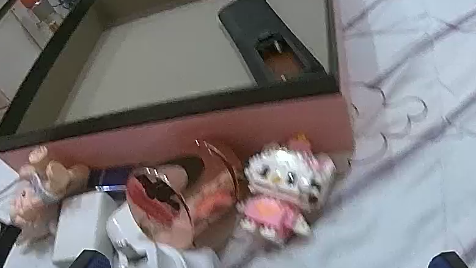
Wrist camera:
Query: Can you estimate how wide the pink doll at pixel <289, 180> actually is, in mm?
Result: 45
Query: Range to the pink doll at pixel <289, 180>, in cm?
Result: 19.2
